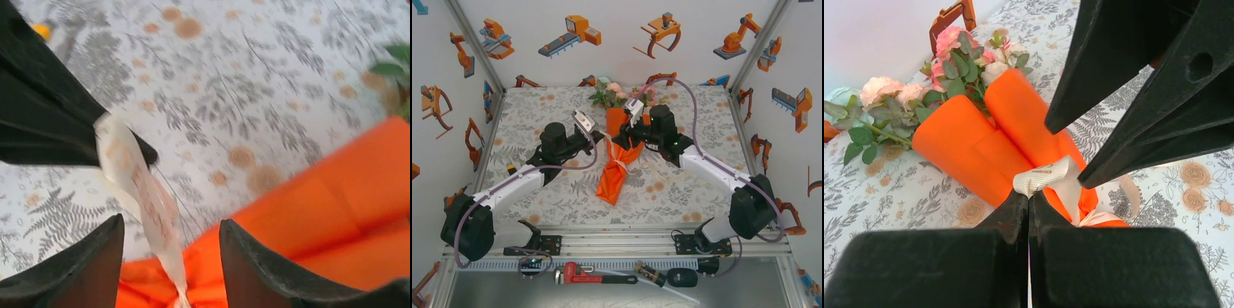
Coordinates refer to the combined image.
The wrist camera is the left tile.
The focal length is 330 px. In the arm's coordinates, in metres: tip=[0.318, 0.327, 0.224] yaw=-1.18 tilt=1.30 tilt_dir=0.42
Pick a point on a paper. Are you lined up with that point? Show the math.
Paper: pixel (340, 193)
Going straight down, the gripper lands at: (191, 276)
Offset right in the image ≈ 0.126 m
Offset up in the image ≈ 0.059 m
Image right, in the arm's axes = (cos(yaw), sin(yaw)) = (cos(-1.18), sin(-1.18)) = (0.381, -0.925)
Image up, in the arm's axes = (-sin(yaw), cos(yaw)) = (0.925, 0.381)
Move = offset right * image right + offset up * image up = 0.126 * (0.381, -0.925) + 0.059 * (0.925, 0.381) = (0.103, -0.094) m
Target = tip + move = (0.318, 0.327) + (0.103, -0.094) = (0.421, 0.233) m
Distance to move = sqrt(0.103^2 + (-0.094)^2) = 0.139 m
Lined up (within 0.02 m)? 0.139 >= 0.02, so no
